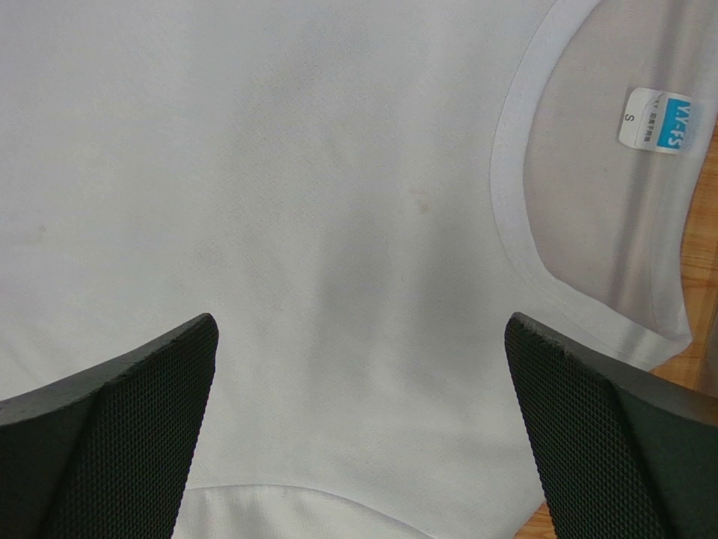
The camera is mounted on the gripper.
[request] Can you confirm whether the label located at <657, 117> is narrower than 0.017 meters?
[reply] No
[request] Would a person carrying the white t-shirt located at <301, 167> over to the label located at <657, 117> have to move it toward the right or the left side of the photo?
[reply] right
